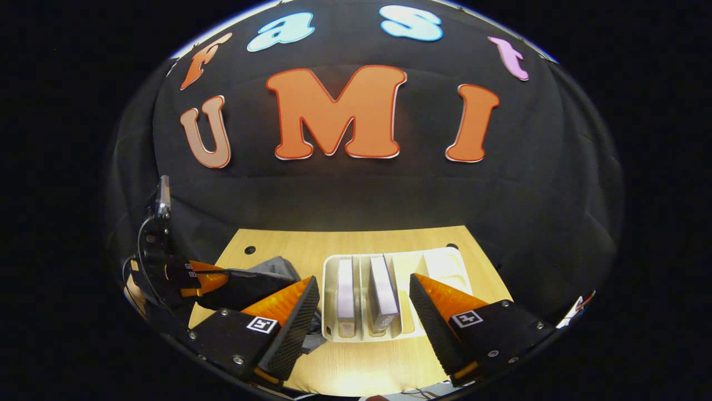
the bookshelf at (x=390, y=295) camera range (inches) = 11
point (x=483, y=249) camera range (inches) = 33
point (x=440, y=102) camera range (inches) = 16
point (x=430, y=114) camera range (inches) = 17
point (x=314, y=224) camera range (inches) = 29
